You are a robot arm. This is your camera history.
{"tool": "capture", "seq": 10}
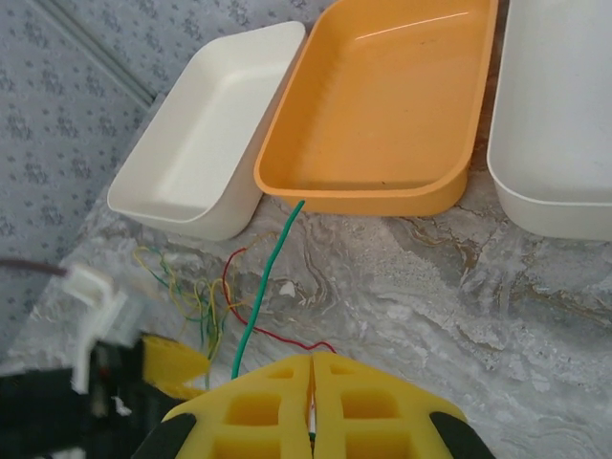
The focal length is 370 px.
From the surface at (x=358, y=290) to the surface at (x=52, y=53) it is 0.78 metres.
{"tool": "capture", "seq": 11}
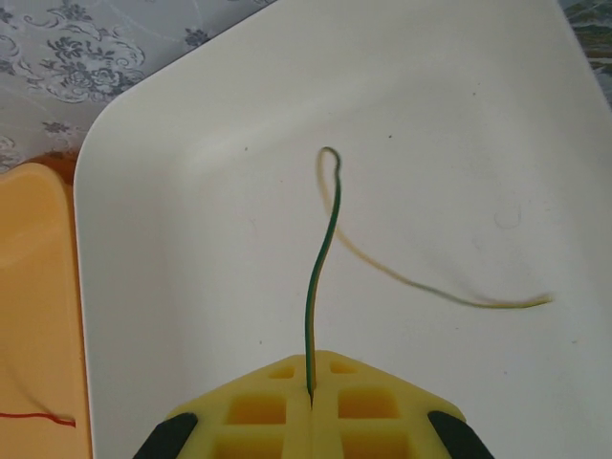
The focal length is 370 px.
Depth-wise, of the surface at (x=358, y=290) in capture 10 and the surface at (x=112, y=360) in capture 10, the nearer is the surface at (x=112, y=360) in capture 10.
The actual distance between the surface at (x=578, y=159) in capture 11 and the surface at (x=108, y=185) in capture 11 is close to 0.27 metres.
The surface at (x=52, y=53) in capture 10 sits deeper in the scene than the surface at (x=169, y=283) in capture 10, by 0.20 metres.
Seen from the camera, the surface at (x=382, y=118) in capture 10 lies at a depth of 0.49 metres.
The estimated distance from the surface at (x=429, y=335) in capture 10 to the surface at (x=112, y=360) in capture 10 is 0.26 metres.
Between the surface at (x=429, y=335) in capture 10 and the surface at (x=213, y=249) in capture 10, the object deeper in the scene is the surface at (x=213, y=249) in capture 10.
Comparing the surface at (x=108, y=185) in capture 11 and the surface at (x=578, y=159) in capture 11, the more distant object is the surface at (x=108, y=185) in capture 11.
